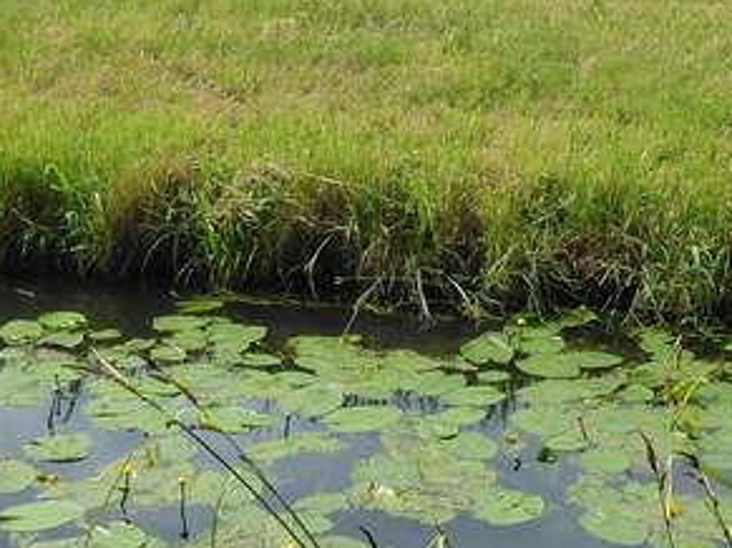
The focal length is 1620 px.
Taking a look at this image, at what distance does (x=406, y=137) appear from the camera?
6.50m

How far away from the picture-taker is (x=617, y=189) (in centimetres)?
584

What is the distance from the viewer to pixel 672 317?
5564 millimetres

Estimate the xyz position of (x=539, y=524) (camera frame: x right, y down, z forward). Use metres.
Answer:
(0.45, 0.64, 4.22)

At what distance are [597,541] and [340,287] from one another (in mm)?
2059

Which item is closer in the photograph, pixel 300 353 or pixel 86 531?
pixel 86 531

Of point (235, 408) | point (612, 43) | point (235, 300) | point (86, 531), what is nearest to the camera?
point (86, 531)

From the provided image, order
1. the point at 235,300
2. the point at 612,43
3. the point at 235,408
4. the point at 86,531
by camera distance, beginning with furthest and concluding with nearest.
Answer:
the point at 612,43 → the point at 235,300 → the point at 235,408 → the point at 86,531

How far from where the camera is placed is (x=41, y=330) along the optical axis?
18.3 ft

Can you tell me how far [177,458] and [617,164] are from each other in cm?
225

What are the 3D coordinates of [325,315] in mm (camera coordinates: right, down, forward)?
(-144, 147, 5782)

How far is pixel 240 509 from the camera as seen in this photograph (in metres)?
4.24

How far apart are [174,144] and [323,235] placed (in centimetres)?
82

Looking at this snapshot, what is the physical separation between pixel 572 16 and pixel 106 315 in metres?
4.08

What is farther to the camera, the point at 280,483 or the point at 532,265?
the point at 532,265

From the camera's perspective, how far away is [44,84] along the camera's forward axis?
762cm

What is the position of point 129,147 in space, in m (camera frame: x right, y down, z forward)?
(-0.93, -0.50, 6.31)

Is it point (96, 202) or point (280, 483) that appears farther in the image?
point (96, 202)

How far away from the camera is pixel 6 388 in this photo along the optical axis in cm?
516

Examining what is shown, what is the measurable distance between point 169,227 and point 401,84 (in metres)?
1.86

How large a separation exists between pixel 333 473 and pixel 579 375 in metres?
0.99

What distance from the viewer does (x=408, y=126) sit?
6.68 m

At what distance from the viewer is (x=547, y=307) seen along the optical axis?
5712mm
